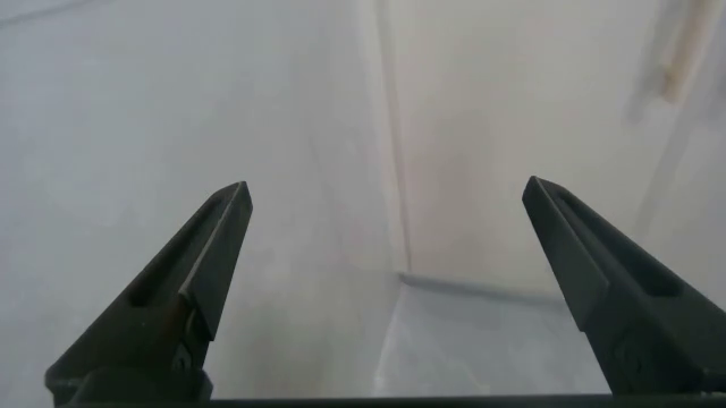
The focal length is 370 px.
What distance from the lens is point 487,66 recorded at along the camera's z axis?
0.51 meters

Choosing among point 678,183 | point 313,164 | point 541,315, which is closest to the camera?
point 313,164

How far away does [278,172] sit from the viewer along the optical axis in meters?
0.40

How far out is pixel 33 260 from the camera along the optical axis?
20.7cm

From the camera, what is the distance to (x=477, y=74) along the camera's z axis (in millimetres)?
521

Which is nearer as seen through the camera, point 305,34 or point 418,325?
point 305,34

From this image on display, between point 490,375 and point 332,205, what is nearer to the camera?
point 332,205

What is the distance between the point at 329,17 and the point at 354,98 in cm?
11.5

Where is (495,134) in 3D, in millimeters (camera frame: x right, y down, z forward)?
(203, -109, 568)

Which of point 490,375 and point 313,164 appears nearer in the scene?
point 313,164

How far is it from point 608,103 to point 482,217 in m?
0.26

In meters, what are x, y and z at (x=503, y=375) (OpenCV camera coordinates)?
(0.292, 0.349, 0.767)

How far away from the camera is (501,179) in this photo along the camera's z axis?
0.61 meters

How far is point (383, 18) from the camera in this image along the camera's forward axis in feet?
1.68

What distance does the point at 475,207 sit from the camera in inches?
26.33

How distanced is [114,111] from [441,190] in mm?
524

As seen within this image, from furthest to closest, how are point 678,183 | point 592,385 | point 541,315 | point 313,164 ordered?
point 541,315
point 592,385
point 678,183
point 313,164

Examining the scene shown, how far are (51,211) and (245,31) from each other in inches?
8.68

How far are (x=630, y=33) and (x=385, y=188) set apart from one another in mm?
410

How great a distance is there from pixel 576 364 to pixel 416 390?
332 millimetres

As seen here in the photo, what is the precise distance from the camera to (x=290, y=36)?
40.0 centimetres

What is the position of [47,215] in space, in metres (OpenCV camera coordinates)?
(-0.177, 0.006, 0.211)

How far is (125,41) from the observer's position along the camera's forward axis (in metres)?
0.24
